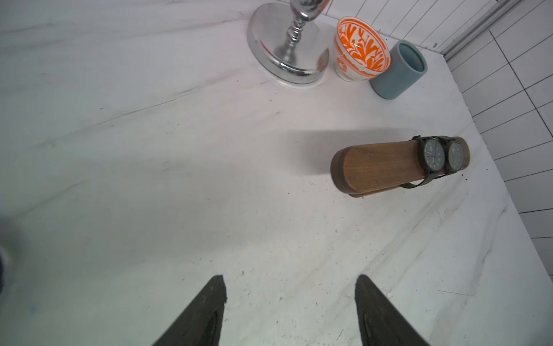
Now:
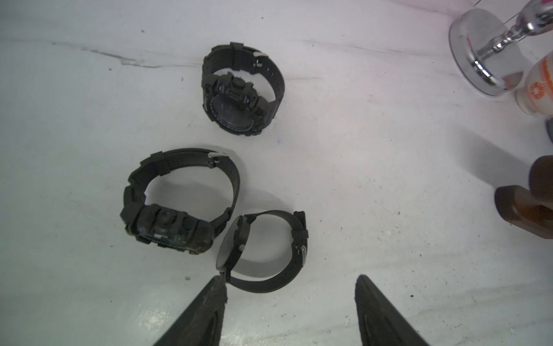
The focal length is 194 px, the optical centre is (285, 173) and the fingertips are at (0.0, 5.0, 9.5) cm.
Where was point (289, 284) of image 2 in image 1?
out of view
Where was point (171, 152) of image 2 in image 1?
out of view
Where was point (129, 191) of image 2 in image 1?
out of view
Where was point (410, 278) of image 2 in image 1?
[275, 332]
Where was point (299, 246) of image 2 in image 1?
out of view
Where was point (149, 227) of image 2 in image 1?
out of view
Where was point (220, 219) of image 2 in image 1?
out of view
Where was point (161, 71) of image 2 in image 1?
out of view
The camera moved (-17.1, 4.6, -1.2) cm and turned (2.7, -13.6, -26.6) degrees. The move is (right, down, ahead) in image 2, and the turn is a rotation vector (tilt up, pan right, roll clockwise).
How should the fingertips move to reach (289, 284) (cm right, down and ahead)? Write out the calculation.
Match in image 1: out of view, so can't triangulate
Depth by eye ~ 17.4 cm
Right of the camera ~ 0.3 cm
Down from the camera ~ 9.3 cm
Offset = (right, down, depth) - fingertips = (0.3, 9.3, 17.4) - (0.0, 5.0, 9.5) = (0.3, 4.3, 7.9) cm
Is that point where the fingertips would close? no
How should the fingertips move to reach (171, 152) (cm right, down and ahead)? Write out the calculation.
Match in image 1: out of view, so can't triangulate
Depth by eye ~ 15.0 cm
Right of the camera = (x - centre x) * depth / focal length = (171 - 285) * 15.0 / 194 = -8.8 cm
Down from the camera = (y - centre y) * depth / focal length = (152 - 173) * 15.0 / 194 = -1.6 cm
Offset = (right, down, depth) - fingertips = (-8.8, -1.6, 15.0) - (0.0, 5.0, 9.5) = (-8.8, -6.6, 5.5) cm
Is that point where the fingertips would close? no
